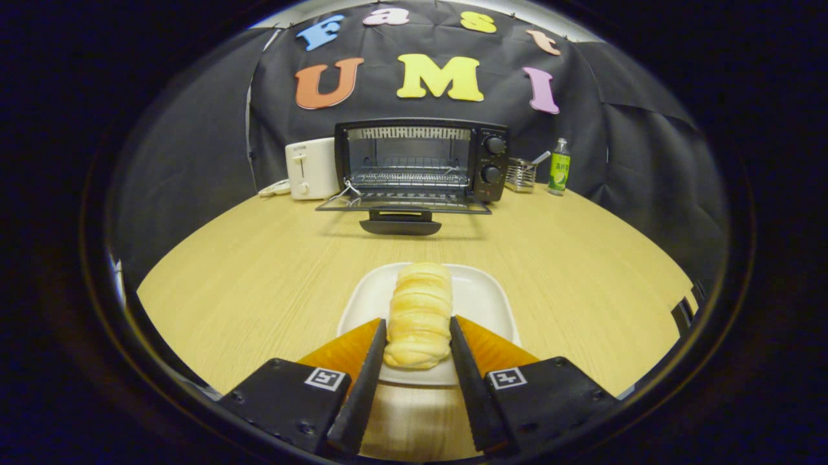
The camera sees the wooden table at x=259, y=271 at a depth of 7.6 inches.
Looking at the white toaster and the white plate, what sits nearer the lens is the white plate.
The bread roll is approximately 1.6 inches in width.
The camera is separated from the green bottle by 18.9 inches.
